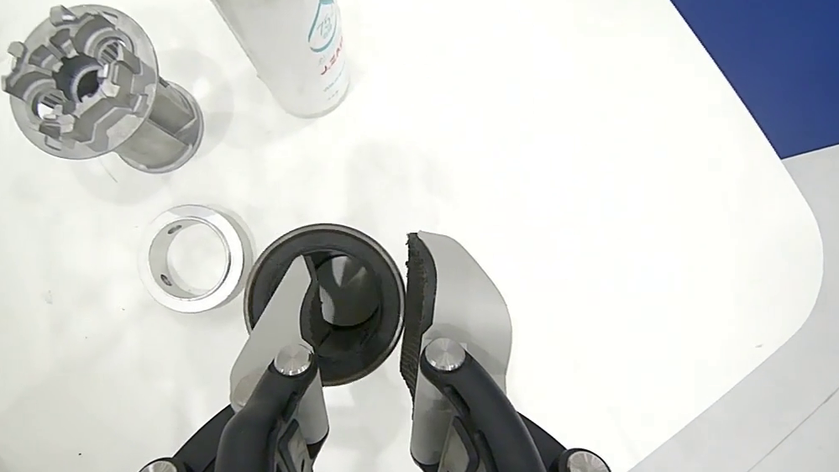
What width must the gripper clear to close on the squat metal fitting at (84,85)? Measure in cm.
5.4 cm.
Give the depth of the squat metal fitting at (84,85) relative to the camera. Measure in cm.
14.8 cm.
